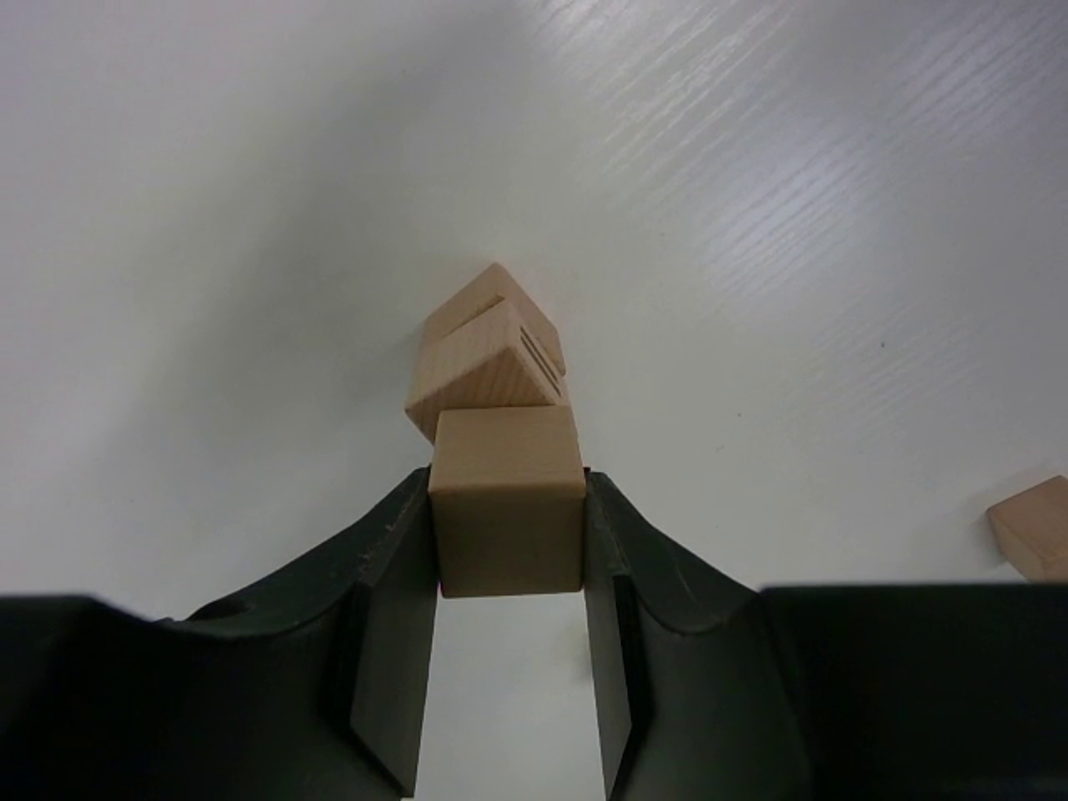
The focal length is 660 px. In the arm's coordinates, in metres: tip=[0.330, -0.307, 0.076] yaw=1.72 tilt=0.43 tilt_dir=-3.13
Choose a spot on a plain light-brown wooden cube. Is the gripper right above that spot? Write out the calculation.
Plain light-brown wooden cube: pixel (506, 471)
Where the gripper would land: (510, 482)
Error right in the picture ≈ -0.001 m
Error up in the picture ≈ 0.012 m
Picture right, in the arm's axes = (cos(yaw), sin(yaw)) = (cos(1.72), sin(1.72)) = (-0.149, 0.989)
Picture up, in the arm's axes = (-sin(yaw), cos(yaw)) = (-0.989, -0.149)
Move = error right * picture right + error up * picture up = -0.001 * (-0.149, 0.989) + 0.012 * (-0.989, -0.149) = (-0.012, -0.003) m
Target = tip + move = (0.330, -0.307) + (-0.012, -0.003) = (0.318, -0.310) m
Length of the move = sqrt((-0.012)^2 + (-0.003)^2) = 0.012 m
Lined up (within 0.02 m)? 0.012 < 0.02, so yes
